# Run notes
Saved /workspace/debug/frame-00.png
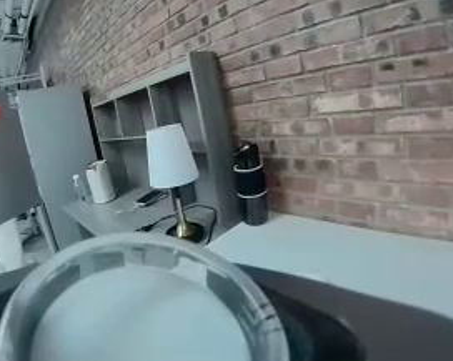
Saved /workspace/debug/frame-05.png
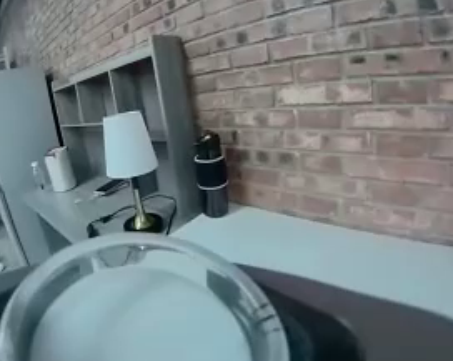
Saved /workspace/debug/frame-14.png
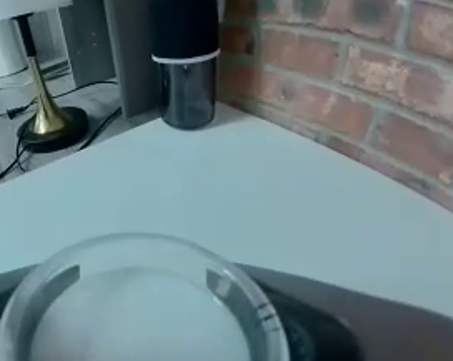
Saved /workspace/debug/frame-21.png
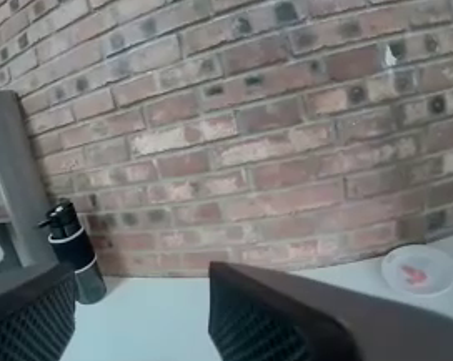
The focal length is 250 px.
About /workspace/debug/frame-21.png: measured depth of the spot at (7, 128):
456 mm
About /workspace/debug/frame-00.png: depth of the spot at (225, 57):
820 mm
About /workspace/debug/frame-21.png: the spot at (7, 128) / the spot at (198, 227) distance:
537 mm
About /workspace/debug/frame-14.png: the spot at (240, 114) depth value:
405 mm
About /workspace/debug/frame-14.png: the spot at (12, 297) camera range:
56 mm
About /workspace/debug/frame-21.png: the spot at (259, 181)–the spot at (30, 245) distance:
563 mm
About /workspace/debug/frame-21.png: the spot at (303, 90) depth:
463 mm
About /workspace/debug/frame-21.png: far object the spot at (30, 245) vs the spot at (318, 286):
the spot at (30, 245)
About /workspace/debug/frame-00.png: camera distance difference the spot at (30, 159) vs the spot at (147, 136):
642 mm
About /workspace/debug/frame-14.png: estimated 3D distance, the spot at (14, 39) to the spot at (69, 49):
465 mm
